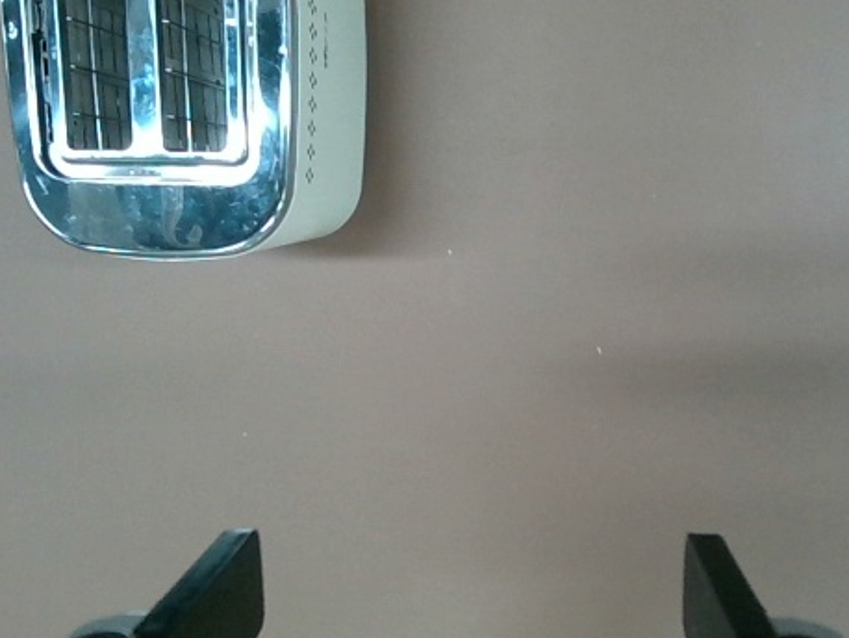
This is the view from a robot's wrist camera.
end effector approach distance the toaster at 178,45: 24.7 centimetres
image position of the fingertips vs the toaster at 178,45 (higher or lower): Lower
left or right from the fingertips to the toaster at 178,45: Left
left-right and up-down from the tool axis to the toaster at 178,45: 17.7 centimetres to the left, then 18.4 centimetres up
